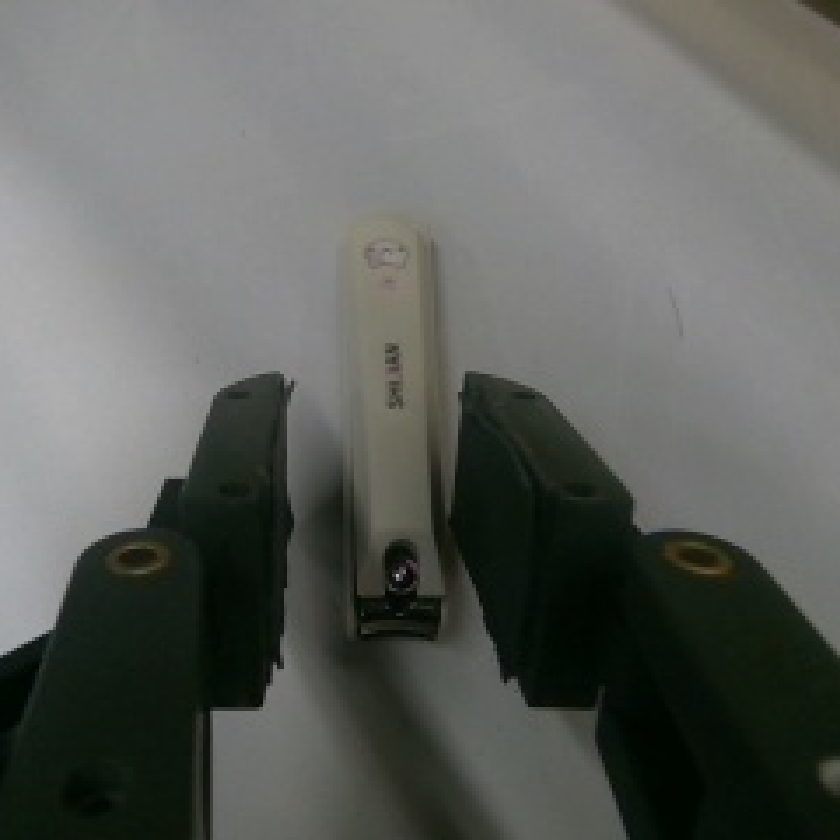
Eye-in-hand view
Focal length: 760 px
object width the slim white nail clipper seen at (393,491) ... 12 millimetres
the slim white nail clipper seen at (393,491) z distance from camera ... 94 millimetres
